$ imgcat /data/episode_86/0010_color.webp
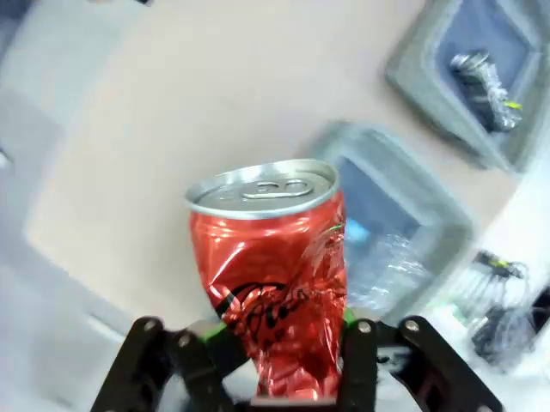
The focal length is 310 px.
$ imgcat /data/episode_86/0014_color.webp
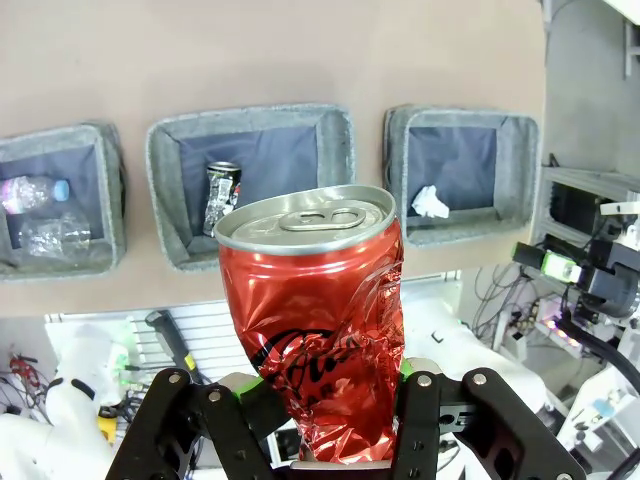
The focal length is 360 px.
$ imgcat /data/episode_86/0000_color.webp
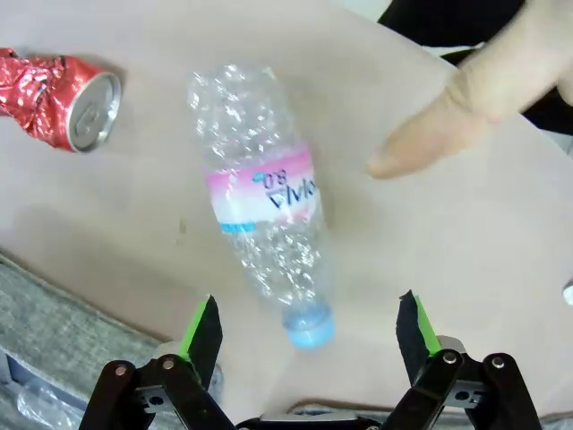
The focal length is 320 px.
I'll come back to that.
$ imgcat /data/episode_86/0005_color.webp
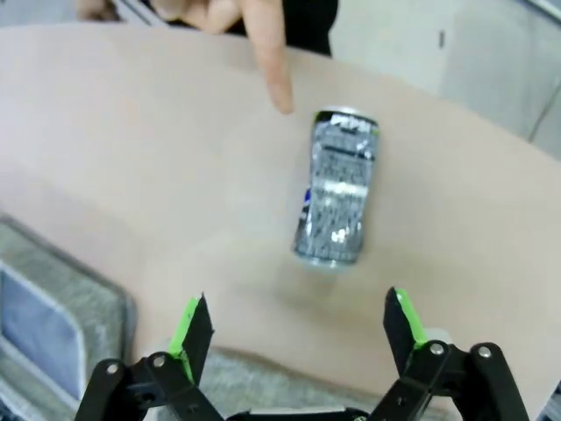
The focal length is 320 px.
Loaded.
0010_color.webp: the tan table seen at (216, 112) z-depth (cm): 33.8
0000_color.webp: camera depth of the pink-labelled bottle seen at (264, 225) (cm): 16.1
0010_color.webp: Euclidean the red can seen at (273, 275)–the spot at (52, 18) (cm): 44.1
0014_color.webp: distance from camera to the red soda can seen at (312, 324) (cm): 9.3
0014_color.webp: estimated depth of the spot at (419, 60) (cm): 55.2
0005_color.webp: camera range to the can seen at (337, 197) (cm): 21.8
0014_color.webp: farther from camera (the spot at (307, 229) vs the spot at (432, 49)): spot at (432, 49)
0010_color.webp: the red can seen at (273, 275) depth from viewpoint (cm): 9.9
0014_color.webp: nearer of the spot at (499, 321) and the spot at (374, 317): spot at (374, 317)
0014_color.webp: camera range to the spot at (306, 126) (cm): 54.4
